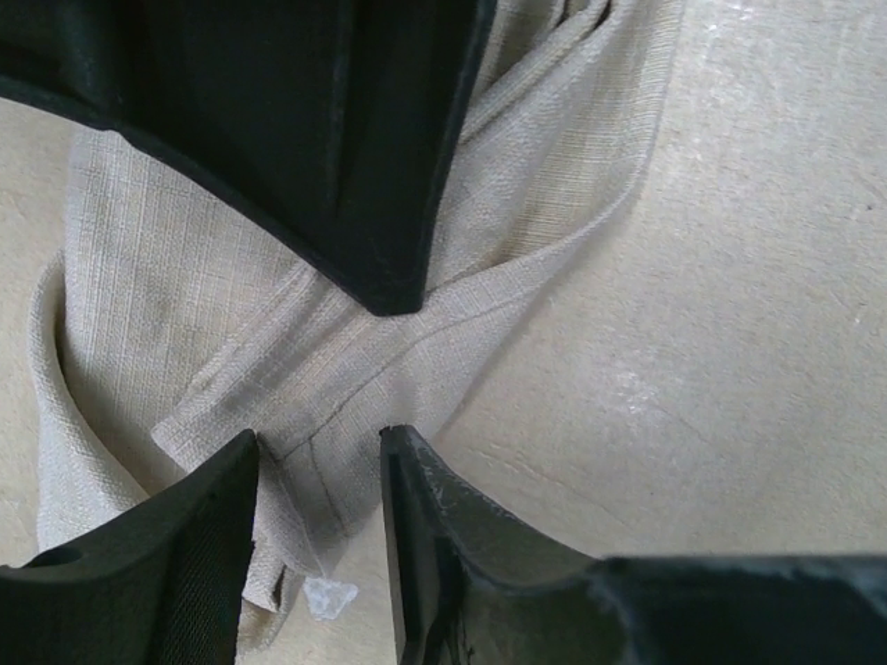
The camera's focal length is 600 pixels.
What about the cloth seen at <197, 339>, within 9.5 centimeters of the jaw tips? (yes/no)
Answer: yes
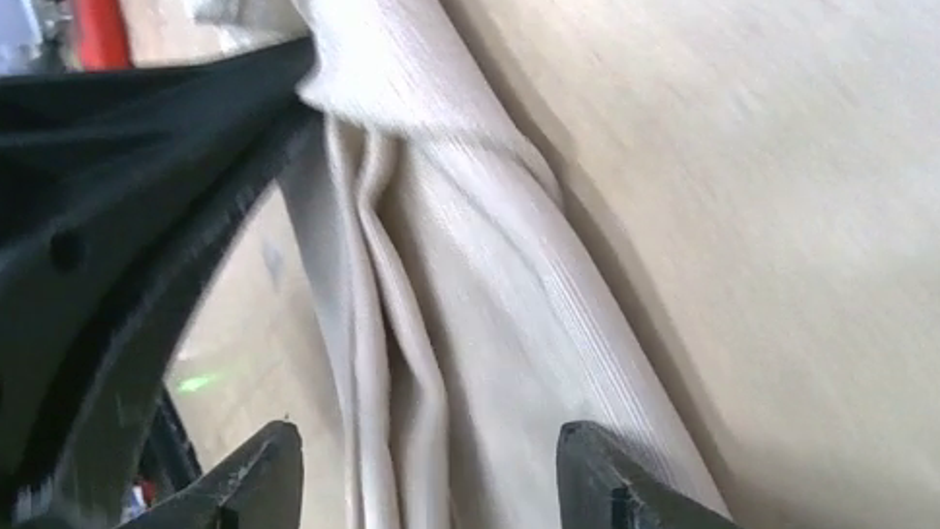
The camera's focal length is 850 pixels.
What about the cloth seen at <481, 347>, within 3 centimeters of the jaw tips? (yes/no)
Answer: no
